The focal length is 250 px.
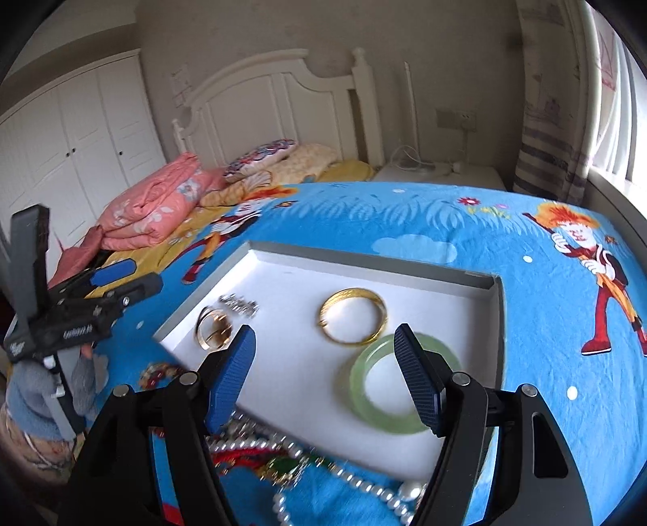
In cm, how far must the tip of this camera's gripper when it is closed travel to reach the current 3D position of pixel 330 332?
8.6

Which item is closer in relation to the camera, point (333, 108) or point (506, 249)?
point (506, 249)

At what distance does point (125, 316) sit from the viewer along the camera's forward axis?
0.963 feet

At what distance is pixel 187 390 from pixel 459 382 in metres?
0.088

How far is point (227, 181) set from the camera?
3.499ft

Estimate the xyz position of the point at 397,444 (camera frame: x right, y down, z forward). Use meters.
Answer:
(0.047, 0.115, 0.128)

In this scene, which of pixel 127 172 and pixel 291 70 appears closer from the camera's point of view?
pixel 291 70

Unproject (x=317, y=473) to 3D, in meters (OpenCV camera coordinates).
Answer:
(-0.005, 0.135, 0.124)

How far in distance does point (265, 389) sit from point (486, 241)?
11.64 inches

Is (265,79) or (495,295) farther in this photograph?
(265,79)

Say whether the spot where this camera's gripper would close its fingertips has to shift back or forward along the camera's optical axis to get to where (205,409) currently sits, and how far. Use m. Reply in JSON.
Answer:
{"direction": "back", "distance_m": 0.067}

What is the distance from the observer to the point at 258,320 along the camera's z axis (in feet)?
0.790

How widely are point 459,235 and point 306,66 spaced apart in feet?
3.828

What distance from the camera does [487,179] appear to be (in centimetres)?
77.4

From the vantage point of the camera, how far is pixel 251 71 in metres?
0.997

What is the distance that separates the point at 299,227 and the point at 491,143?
988 mm

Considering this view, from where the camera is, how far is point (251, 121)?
1.221 meters

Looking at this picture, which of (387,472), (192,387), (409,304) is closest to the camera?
(192,387)

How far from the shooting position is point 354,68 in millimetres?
817

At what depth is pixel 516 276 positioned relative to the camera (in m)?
0.213

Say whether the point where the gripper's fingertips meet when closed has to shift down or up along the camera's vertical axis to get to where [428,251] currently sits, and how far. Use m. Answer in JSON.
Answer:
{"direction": "up", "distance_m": 0.056}

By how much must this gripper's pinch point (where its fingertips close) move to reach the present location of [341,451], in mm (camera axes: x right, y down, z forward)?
(9, 85, 3)

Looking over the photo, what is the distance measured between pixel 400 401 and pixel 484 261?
186 millimetres

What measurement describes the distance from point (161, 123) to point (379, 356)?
243.9 cm

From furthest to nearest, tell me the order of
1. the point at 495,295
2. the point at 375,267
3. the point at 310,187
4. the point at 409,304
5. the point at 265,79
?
the point at 265,79, the point at 310,187, the point at 375,267, the point at 409,304, the point at 495,295

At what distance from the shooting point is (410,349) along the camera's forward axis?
0.092m

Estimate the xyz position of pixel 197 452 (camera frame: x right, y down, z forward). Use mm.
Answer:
(-31, 45, 42)
